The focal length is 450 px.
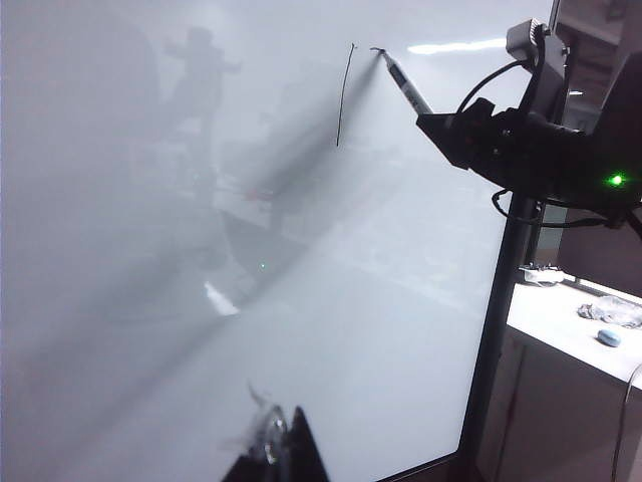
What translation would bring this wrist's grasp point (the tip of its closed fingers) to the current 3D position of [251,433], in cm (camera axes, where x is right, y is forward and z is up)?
(-8.0, 42.6, -18.0)

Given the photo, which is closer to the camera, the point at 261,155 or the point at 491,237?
the point at 261,155

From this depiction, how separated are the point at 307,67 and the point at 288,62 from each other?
21 millimetres

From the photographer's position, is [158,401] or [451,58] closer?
[158,401]

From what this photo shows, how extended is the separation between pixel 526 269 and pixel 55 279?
1.52m

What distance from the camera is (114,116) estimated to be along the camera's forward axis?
1.188ft

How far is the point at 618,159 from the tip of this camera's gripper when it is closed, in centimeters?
32.2

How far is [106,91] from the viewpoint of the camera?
35.5cm

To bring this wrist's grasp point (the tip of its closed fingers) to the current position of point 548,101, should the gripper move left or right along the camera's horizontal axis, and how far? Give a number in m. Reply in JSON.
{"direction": "right", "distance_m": 0.192}

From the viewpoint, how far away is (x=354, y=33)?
459mm

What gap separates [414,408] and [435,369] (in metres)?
0.07

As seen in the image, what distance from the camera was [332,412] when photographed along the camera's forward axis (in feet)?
1.92

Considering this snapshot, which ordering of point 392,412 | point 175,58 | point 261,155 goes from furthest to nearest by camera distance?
point 392,412
point 261,155
point 175,58

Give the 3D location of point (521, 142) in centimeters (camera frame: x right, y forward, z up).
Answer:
(15.3, 36.6, 8.0)

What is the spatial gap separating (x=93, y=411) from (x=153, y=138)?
0.25 metres

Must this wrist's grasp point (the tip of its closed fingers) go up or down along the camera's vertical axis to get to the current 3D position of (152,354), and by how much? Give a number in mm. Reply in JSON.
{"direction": "down", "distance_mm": 69}

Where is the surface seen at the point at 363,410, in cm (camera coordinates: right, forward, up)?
(4.6, 61.6, -22.7)

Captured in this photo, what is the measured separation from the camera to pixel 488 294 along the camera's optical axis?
2.314ft

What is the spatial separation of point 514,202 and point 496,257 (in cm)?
8.9

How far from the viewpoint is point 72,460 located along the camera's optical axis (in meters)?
0.42

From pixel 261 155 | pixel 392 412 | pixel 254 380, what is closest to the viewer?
pixel 261 155

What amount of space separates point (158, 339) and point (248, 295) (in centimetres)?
9.5

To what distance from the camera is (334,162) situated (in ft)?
1.60

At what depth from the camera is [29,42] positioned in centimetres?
31.9

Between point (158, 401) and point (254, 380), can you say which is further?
point (254, 380)

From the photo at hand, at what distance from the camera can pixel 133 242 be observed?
397 mm

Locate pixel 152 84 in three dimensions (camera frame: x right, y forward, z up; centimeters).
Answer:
(-14.3, 37.1, 12.7)
